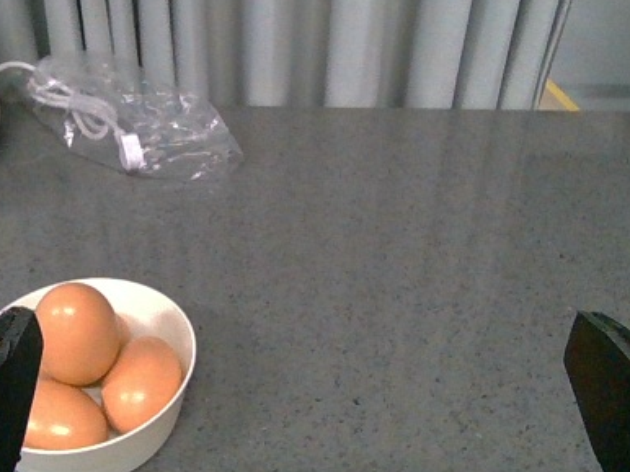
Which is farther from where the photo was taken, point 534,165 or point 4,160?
point 534,165

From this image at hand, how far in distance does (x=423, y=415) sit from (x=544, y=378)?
8.3 centimetres

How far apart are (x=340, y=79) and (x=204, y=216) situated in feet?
0.89

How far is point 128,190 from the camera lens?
1.792ft

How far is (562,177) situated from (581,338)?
1.792 ft

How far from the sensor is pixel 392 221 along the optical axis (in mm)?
536

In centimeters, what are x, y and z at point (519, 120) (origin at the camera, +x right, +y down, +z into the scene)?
(21.7, -12.5, 71.4)

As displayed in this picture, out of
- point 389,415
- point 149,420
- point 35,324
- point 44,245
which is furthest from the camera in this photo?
point 44,245

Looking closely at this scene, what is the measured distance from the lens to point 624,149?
2.196 feet

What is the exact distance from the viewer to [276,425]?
360mm

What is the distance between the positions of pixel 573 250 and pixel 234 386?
289mm

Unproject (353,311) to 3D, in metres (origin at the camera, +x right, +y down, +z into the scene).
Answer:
(0.024, 0.049, 0.441)

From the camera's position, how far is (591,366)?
102mm

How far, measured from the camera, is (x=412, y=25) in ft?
2.31

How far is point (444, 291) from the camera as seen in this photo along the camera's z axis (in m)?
0.47

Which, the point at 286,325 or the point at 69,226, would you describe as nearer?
the point at 286,325

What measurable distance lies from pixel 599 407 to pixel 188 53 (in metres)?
0.63

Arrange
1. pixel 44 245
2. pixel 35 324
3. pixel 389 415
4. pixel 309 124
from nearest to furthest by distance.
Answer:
pixel 35 324 < pixel 389 415 < pixel 44 245 < pixel 309 124

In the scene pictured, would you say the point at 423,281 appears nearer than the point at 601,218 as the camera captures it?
Yes

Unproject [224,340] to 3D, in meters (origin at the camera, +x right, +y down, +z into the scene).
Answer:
(-0.057, 0.065, 0.409)

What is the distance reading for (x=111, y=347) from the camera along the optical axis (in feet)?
1.08

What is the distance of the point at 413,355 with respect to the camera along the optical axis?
413mm

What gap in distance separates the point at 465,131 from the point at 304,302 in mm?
329
